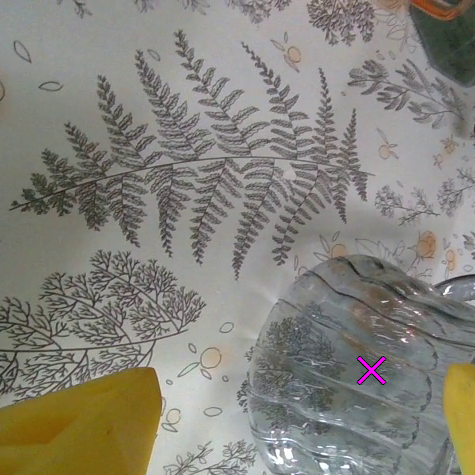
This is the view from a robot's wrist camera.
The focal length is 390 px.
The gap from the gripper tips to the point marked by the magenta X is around 5.6 cm.
